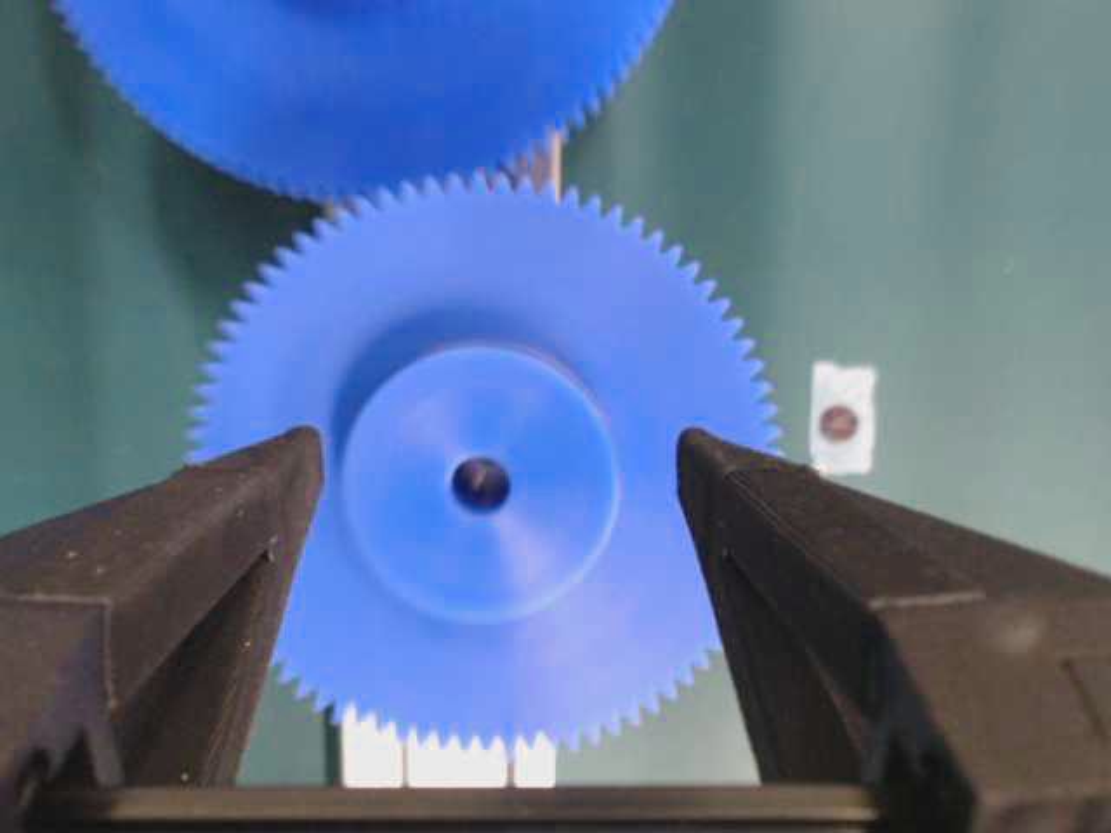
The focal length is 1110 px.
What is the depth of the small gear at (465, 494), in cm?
25.4
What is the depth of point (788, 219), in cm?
31.1
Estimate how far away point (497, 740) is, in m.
0.257
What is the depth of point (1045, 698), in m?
0.089
